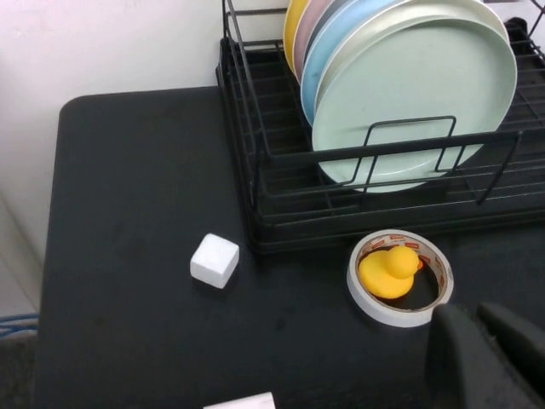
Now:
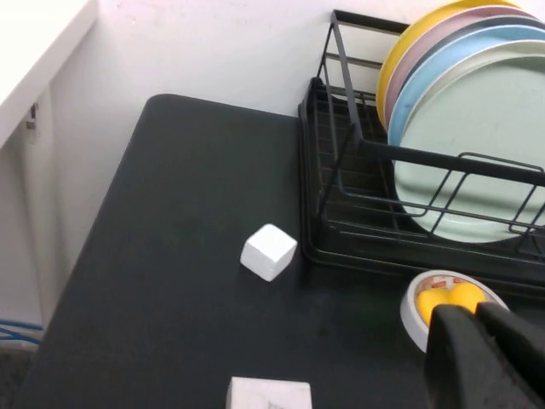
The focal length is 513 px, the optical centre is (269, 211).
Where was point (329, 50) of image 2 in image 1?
[229, 10]
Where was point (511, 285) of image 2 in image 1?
[445, 224]
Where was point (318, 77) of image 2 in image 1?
[225, 37]
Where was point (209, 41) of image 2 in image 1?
[104, 30]
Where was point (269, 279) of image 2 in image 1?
[221, 287]
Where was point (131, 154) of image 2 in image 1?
[60, 183]
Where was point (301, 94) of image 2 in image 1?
[215, 57]
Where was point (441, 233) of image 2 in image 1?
[374, 188]
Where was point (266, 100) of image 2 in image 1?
[182, 71]
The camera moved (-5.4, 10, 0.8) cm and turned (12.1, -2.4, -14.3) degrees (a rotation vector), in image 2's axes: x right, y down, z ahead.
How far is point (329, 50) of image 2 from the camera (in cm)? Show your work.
In image 1: (229, 10)
Lens distortion: small
Corrected for the turn = (229, 10) rotated by (-12.1, 2.4, 14.3) degrees = (287, 125)
Disparity in y = 125 - 50 = 75 px
Pixels from centre = 125 - 211 = -86 px
Depth = (focal length * move down - pixels from centre * move ahead) / disparity = (513 * 10 - (-86) * 0.8) / 75 = (5130 - (-68.8)) / 75 = 5198.8 / 75 = 69.3 cm
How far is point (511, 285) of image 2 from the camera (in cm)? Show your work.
In image 1: (445, 224)
Lens distortion: small
Corrected for the turn = (445, 224) rotated by (-12.1, 2.4, 14.3) degrees = (453, 384)
Disparity in y = 384 - 285 = 99 px
Pixels from centre = 384 - 211 = 173 px
Depth = (focal length * move down - pixels from centre * move ahead) / disparity = (513 * 10 - 173 * 0.8) / 99 = (5130 - 138.4) / 99 = 4991.6 / 99 = 50.4 cm
